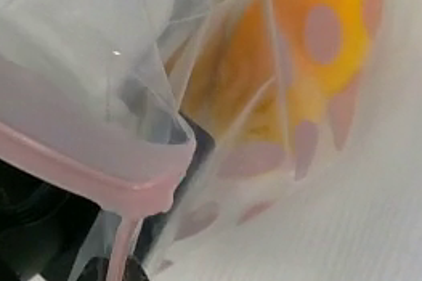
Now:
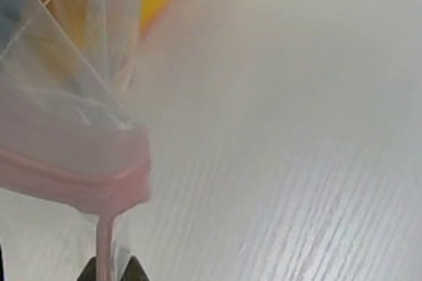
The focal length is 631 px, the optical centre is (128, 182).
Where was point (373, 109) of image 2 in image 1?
out of view
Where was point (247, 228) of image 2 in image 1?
[405, 273]
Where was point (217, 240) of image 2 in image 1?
out of view
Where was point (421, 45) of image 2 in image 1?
out of view
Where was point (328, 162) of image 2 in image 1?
out of view
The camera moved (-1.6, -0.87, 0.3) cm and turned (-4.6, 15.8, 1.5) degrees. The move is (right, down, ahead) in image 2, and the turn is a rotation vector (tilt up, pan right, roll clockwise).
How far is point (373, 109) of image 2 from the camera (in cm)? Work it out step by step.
Same point in image 1: out of view, so can't triangulate
Depth by eye ≈ 33.8 cm
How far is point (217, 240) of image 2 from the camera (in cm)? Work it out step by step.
Same point in image 1: out of view, so can't triangulate
Depth by eye ≈ 34.9 cm
